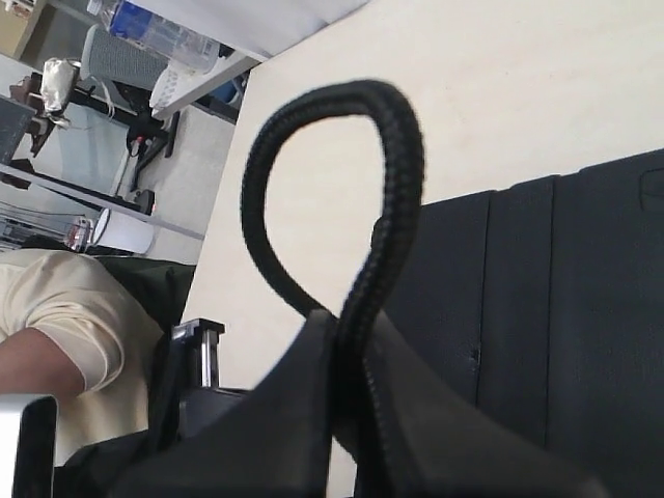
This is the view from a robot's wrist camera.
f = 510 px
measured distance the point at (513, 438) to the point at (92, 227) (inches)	137.4
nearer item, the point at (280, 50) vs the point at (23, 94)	point at (280, 50)
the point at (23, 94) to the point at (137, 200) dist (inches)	36.5
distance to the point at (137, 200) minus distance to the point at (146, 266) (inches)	91.4
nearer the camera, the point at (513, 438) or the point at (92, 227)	point at (513, 438)
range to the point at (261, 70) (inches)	31.0
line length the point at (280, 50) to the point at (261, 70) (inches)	2.3
